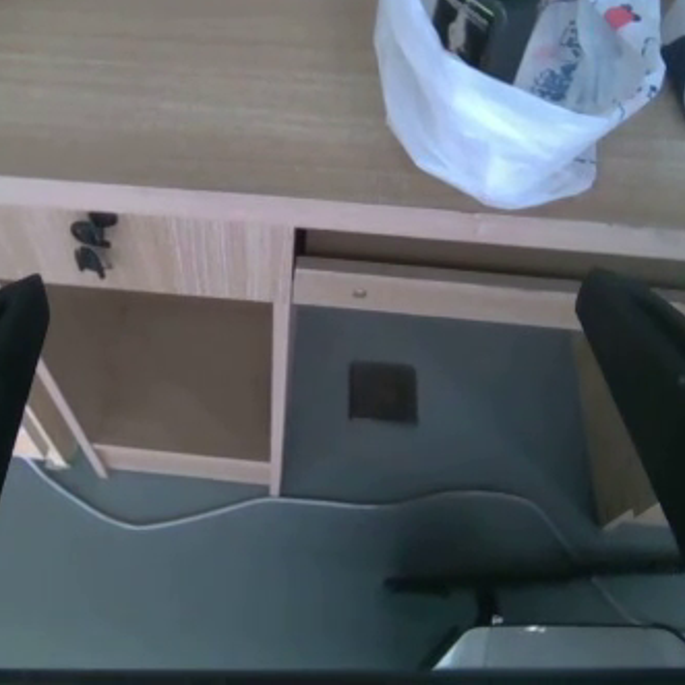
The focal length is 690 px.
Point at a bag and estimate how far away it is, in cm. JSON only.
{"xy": [501, 137], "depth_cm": 39.9}
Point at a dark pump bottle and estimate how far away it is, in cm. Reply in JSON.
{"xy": [487, 9], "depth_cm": 43.2}
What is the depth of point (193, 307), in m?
1.13
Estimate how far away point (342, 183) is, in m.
0.47
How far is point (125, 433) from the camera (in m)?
1.01
